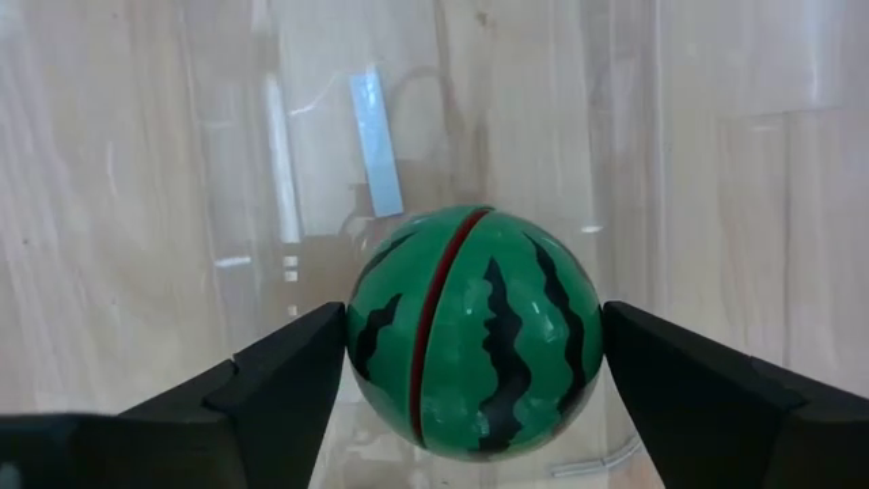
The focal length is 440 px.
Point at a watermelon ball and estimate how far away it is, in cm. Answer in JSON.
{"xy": [475, 334], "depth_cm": 8.6}
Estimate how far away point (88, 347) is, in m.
0.138
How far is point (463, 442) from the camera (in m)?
0.090
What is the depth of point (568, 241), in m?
0.147
